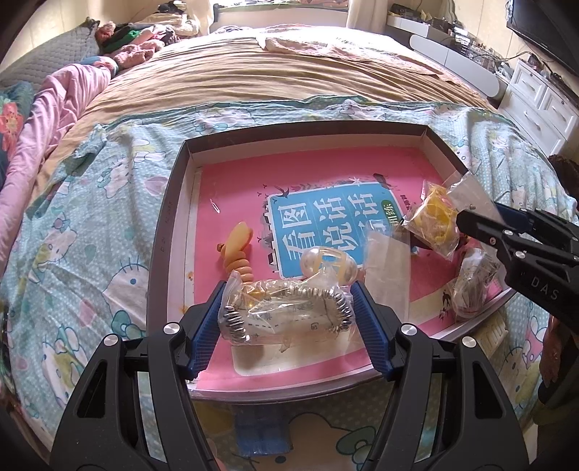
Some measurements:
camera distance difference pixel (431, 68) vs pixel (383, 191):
34.4 cm.
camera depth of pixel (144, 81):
48.7 cm.
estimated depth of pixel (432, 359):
5.4 cm.
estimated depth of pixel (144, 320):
13.7 cm.
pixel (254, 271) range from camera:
16.1 cm.
